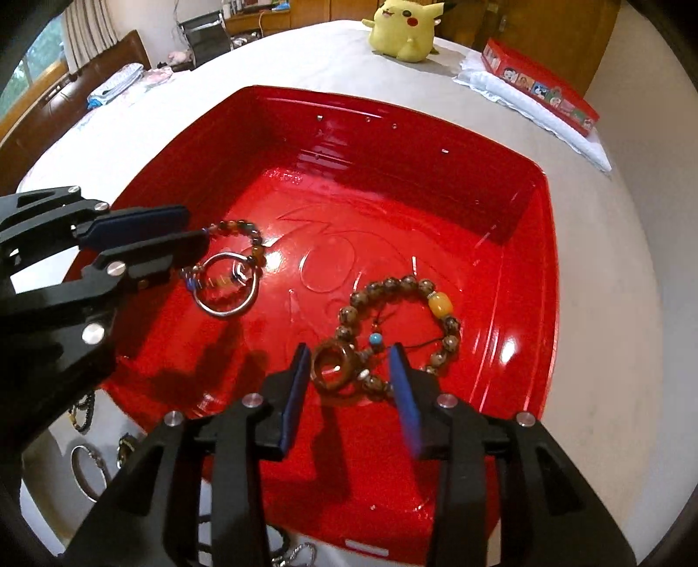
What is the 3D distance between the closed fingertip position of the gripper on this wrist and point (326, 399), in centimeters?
3.2

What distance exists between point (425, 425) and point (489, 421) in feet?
0.073

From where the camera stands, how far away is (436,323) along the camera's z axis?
0.525 ft

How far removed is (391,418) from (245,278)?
12.6cm

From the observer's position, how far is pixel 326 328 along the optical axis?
0.517 ft

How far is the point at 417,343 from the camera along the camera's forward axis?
155 millimetres

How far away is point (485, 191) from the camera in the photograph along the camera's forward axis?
0.176 meters

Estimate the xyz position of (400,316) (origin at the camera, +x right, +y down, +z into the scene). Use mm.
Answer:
(31, 19, 161)

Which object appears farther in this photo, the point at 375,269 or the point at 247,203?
the point at 247,203

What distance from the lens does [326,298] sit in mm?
166

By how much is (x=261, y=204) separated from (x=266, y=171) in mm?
41

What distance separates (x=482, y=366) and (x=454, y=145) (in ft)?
0.494

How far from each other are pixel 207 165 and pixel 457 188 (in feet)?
0.647

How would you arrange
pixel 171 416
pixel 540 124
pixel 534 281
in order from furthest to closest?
pixel 540 124 > pixel 534 281 > pixel 171 416

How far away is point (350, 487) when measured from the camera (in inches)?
4.64

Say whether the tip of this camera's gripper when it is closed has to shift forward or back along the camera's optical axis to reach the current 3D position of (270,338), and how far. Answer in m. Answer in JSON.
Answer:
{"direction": "forward", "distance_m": 0.024}

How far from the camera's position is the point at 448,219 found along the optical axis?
196mm

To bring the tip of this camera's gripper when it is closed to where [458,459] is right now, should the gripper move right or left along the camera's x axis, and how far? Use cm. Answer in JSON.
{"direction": "right", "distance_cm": 2.5}

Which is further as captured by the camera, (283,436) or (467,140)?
(467,140)

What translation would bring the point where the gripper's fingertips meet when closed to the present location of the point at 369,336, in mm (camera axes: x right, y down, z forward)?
(10, -8, 23)

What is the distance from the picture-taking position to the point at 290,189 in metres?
0.204

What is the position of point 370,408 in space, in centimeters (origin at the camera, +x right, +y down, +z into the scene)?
(1.1, 6.8, 13.9)

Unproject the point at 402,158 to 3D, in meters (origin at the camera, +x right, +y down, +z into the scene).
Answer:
(0.041, -0.098, 0.187)

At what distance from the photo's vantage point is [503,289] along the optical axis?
6.47 inches

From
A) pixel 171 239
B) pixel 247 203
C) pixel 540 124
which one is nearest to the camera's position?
pixel 171 239

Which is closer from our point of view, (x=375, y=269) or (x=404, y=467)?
(x=404, y=467)

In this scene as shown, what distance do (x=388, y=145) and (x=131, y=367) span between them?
25.0cm
